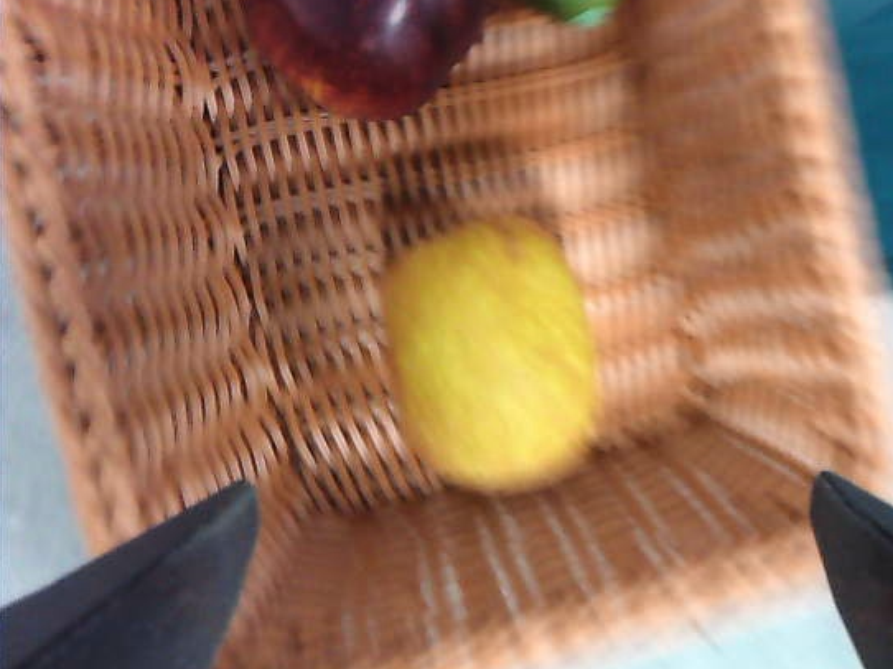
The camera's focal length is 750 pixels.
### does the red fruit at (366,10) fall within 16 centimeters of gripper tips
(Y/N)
Y

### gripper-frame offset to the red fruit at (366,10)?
left by 4.0 centimeters, then up by 7.6 centimeters, then forward by 7.8 centimeters

